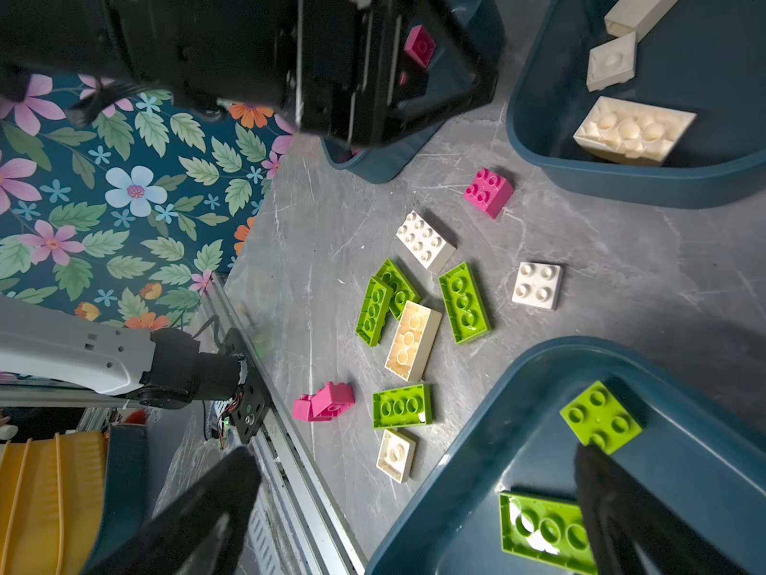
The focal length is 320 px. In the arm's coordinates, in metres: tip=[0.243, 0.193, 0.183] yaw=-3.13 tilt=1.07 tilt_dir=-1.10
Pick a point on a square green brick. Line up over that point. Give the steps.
Square green brick: pixel (597, 416)
Where the gripper would land: (566, 446)
Gap right in the picture ≈ 0.026 m
Gap up in the picture ≈ 0.016 m
Picture right, in the arm's axes = (cos(yaw), sin(yaw)) = (cos(-3.13), sin(-3.13)) = (-1.000, -0.012)
Picture up, in the arm's axes = (-sin(yaw), cos(yaw)) = (0.012, -1.000)
Move = gap right · picture right + gap up · picture up = 0.026 · (-1.000, -0.012) + 0.016 · (0.012, -1.000) = (-0.026, -0.016) m
New position = tip + move = (0.243, 0.193) + (-0.026, -0.016) = (0.217, 0.177) m
Length of the move = √((-0.026)² + (-0.016)²) = 0.031 m
Lined up already (within 0.02 m)? 0.031 ≥ 0.02, so no
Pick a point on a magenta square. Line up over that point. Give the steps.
Magenta square: pixel (488, 194)
Where the gripper would land: (566, 446)
Gap right in the picture ≈ -0.021 m
Gap up in the picture ≈ 0.188 m
Picture right, in the arm's axes = (cos(yaw), sin(yaw)) = (cos(-3.13), sin(-3.13)) = (-1.000, -0.012)
Picture up, in the arm's axes = (-sin(yaw), cos(yaw)) = (0.012, -1.000)
Move = gap right · picture right + gap up · picture up = -0.021 · (-1.000, -0.012) + 0.188 · (0.012, -1.000) = (0.023, -0.188) m
New position = tip + move = (0.243, 0.193) + (0.023, -0.188) = (0.266, 0.005) m
Length of the move = √(0.023² + (-0.188)²) = 0.189 m
Lined up already (within 0.02 m)? 0.189 ≥ 0.02, so no
